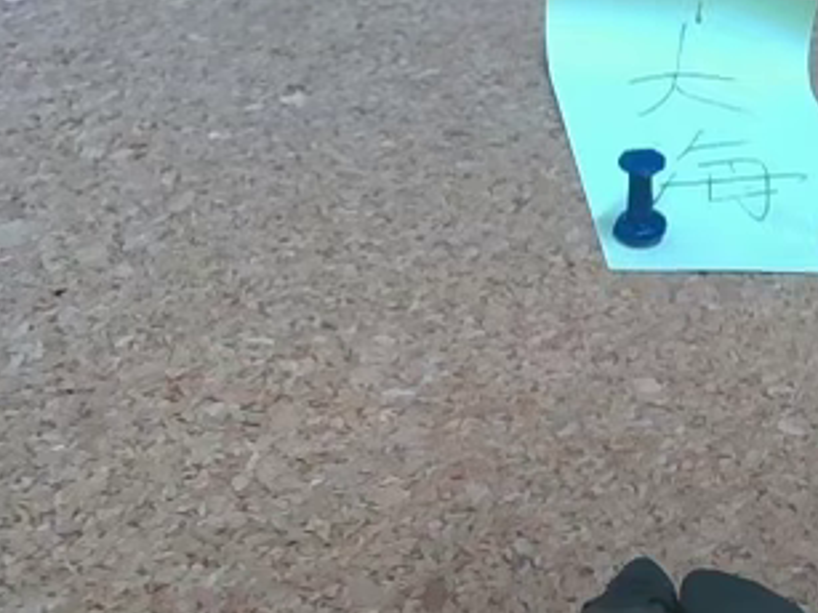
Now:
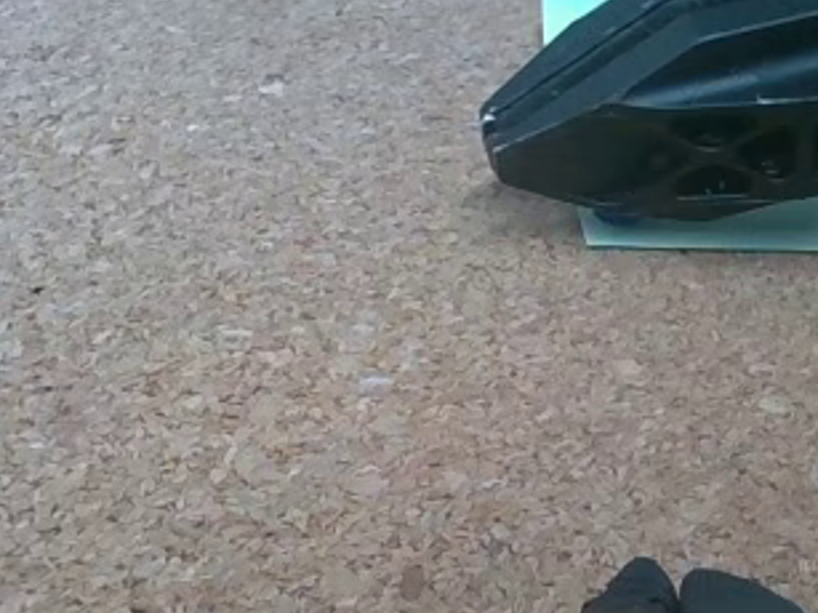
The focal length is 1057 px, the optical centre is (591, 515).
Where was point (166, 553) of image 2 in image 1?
[188, 559]
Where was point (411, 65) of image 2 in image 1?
[431, 80]
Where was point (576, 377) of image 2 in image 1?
[597, 393]
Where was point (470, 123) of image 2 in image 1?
[490, 139]
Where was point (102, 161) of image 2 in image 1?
[124, 165]
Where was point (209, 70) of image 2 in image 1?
[230, 79]
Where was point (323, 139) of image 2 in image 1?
[344, 151]
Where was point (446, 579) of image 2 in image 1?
[468, 592]
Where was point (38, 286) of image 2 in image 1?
[60, 288]
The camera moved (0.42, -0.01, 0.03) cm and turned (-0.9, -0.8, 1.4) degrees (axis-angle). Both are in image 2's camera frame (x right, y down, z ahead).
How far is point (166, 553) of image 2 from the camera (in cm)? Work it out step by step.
In image 1: (188, 559)
Lens distortion: small
Without the rotation = (188, 559) rotated by (0.9, 0.8, -1.4) degrees = (206, 552)
Parallax in x = 206 − 166 = 40 px
Pixels from centre = 206 − 591 = -385 px
Depth = (focal length × move right − pixels from centre × move ahead) / parallax = (1057 × 0.42 − (-385) × 0.03) / 40 = (443.94 − (-11.55)) / 40 = 455.49 / 40 = 11.4 cm
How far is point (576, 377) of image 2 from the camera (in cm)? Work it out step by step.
In image 1: (597, 393)
Lens distortion: small
Without the rotation = (597, 393) rotated by (0.9, 0.8, -1.4) degrees = (609, 376)
Parallax in x = 609 − 576 = 33 px
Pixels from centre = 609 − 591 = 18 px
Depth = (focal length × move right − pixels from centre × move ahead) / parallax = (1057 × 0.42 − 18 × 0.03) / 33 = (443.94 − 0.54) / 33 = 443.4 / 33 = 13.4 cm
